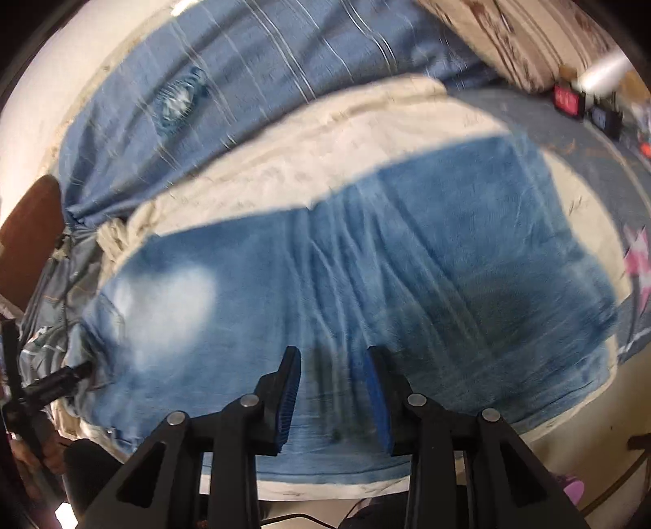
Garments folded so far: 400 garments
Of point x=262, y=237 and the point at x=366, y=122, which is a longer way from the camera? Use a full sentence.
Of point x=262, y=237 and the point at x=366, y=122, the one sitting further away is the point at x=366, y=122.
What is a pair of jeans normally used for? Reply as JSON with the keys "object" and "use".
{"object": "jeans", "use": "worn as trousers to cover the legs"}
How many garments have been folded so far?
400 garments
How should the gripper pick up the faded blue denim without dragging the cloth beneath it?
Pinch only the denim layer near an edge and lift it slowly straight up.
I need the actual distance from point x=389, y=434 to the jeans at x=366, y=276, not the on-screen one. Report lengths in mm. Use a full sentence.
Going straight from point x=389, y=434 to the jeans at x=366, y=276 covers 92 mm.
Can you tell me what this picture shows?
Black gripper jaws reach toward a piece of faded blue denim lying on cream cloth, with more blue and patterned fabrics around it.
